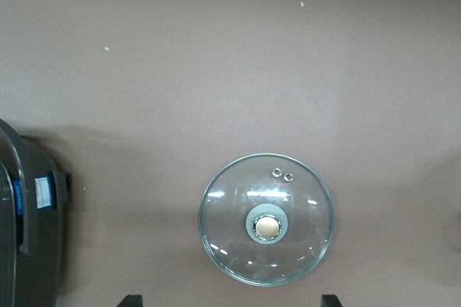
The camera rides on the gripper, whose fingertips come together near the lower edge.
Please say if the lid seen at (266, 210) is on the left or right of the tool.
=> Right, as far as I can tell.
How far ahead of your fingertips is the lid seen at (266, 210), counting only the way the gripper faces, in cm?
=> 34.4 centimetres or so.
